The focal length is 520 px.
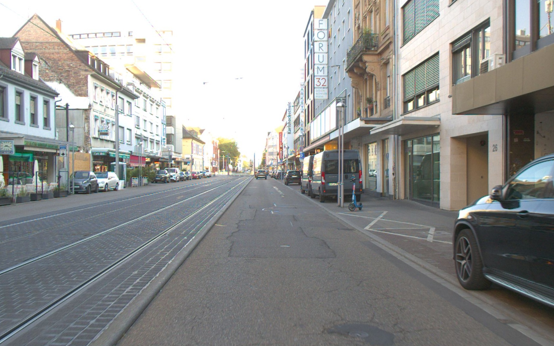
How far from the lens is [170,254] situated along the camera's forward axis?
905 cm

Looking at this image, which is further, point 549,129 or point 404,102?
point 404,102

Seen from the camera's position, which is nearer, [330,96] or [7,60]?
[7,60]

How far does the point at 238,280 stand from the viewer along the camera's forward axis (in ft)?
23.9

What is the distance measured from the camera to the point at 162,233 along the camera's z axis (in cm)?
1206

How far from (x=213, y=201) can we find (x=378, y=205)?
7.65 m

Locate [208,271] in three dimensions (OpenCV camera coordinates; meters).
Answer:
(-1.05, 1.44, 8.02)

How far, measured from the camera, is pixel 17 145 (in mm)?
32292

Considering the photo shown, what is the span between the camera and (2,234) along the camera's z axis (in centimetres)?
1210

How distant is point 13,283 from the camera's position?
6.70m

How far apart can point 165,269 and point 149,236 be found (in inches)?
155

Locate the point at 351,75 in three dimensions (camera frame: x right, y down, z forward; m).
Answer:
(4.95, -6.23, 34.74)

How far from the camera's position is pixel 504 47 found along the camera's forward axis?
15.1 metres

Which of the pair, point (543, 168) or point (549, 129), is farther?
point (549, 129)

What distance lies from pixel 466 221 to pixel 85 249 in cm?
674

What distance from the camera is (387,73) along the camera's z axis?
2927 centimetres

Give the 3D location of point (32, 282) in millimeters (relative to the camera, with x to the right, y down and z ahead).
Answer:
(-3171, 1358, 6779)

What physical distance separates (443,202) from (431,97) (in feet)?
14.9

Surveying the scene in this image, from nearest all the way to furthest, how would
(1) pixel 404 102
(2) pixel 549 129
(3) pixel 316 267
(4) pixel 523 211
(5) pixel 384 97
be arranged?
(4) pixel 523 211, (3) pixel 316 267, (2) pixel 549 129, (1) pixel 404 102, (5) pixel 384 97

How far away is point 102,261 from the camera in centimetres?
830

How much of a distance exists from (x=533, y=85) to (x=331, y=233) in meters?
5.62

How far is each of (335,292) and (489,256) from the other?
193 cm

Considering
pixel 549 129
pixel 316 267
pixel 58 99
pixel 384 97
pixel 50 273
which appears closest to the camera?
pixel 50 273
